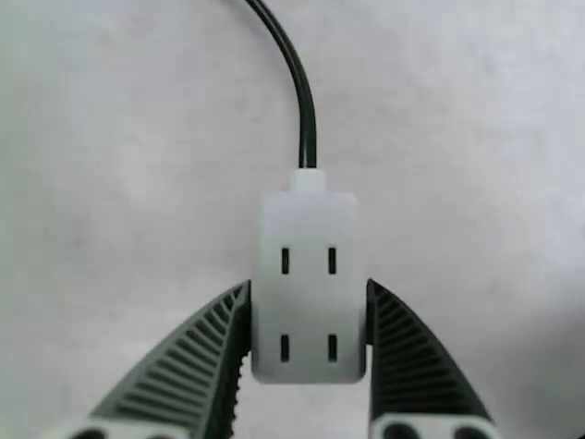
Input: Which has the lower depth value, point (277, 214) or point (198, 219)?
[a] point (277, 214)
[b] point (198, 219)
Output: [a]
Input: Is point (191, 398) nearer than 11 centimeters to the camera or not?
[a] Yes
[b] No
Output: [a]
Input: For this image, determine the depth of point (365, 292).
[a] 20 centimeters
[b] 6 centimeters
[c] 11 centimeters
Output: [c]
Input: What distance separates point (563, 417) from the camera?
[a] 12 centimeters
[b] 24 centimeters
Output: [b]
